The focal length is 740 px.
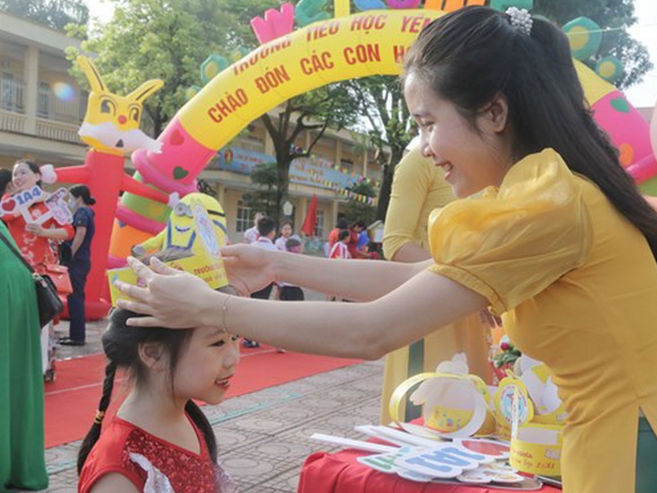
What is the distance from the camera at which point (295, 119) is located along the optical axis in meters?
25.0

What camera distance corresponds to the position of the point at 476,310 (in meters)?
1.03

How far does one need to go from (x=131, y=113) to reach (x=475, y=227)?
26.1 feet

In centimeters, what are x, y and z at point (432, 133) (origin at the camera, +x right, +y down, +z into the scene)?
(16, -17, 113)

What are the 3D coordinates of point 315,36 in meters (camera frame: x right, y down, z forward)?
(-0.13, -2.06, 7.24)

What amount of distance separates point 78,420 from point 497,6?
4387 millimetres

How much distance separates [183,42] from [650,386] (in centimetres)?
1499

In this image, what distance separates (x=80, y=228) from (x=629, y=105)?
15.9ft

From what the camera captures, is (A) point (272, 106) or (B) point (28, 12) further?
(B) point (28, 12)

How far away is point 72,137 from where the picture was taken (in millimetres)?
18638

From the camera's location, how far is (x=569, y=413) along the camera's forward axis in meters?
1.10

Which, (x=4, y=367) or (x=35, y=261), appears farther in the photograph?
(x=35, y=261)

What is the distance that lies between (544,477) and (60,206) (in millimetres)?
4532

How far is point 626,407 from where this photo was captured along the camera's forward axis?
1.05 metres

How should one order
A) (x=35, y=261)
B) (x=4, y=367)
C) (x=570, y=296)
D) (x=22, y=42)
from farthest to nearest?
(x=22, y=42), (x=35, y=261), (x=4, y=367), (x=570, y=296)

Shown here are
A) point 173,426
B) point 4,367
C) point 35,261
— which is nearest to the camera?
point 173,426

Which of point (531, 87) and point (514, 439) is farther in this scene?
point (514, 439)

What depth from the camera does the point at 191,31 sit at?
49.7 ft

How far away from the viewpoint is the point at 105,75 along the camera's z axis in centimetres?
1547

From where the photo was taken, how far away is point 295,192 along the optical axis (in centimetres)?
2805

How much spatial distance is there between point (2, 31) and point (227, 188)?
9.93 metres

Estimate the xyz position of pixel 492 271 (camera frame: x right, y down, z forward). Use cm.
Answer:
(22, 3, 100)

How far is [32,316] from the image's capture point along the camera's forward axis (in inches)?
126
